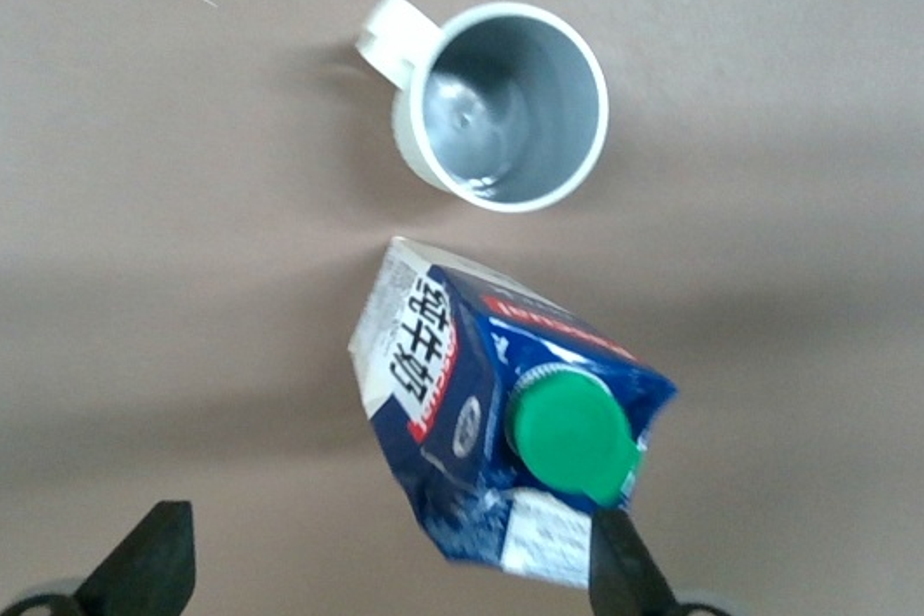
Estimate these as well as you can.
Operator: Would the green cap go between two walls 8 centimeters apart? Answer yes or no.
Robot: Yes
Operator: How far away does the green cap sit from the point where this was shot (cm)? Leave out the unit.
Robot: 19.0
